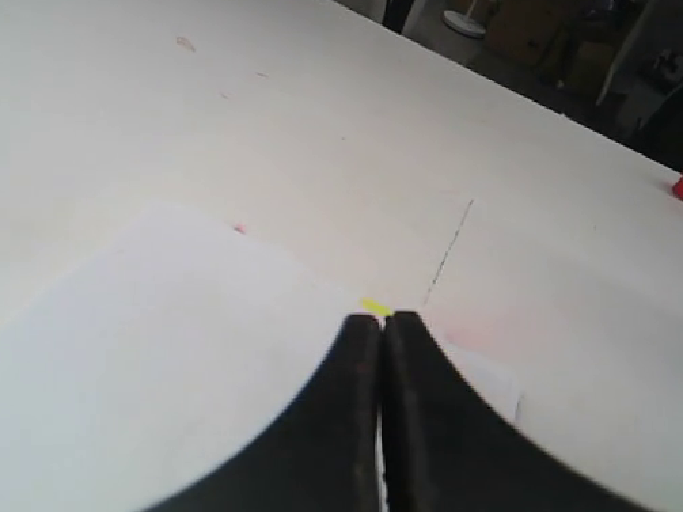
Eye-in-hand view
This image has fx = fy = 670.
Query: How far into the scene is the spot at (222, 246), counting from the camera? Tell me briefly.
Result: 390 millimeters from the camera.
Query: depth of the spot at (469, 348)
Tell me briefly.
Result: 393 millimeters from the camera.
Query: For the spot at (508, 380) and the spot at (150, 387), whose distance to the camera is larger? Tell me briefly.
Result: The spot at (508, 380), by depth.
Query: Tell me the distance from the viewpoint to the spot at (337, 349). Tell me briefly.
Result: Roughly 102 millimeters.
Query: The spot at (319, 238) is how far from the camera? Tell me briefly.
Result: Looks like 426 millimeters.
